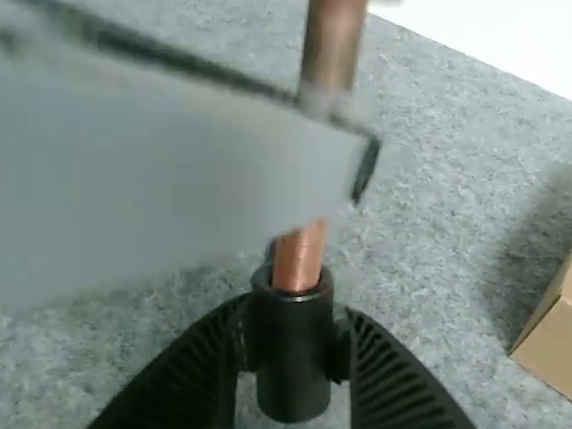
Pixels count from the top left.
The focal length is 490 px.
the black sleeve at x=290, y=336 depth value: 4.0 in.
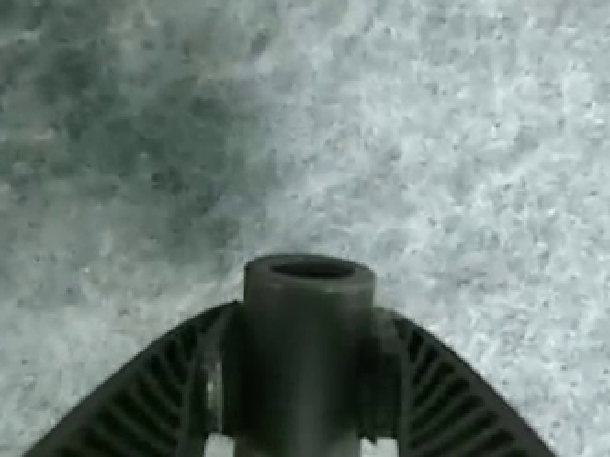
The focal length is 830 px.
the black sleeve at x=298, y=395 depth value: 4.6 in.
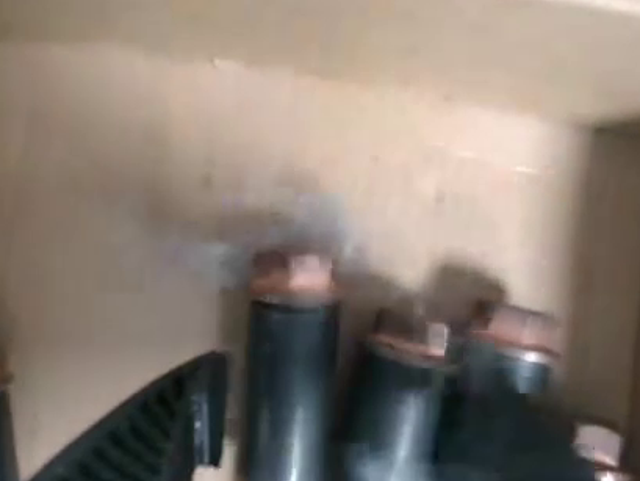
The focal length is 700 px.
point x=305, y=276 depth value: 5.3 in.
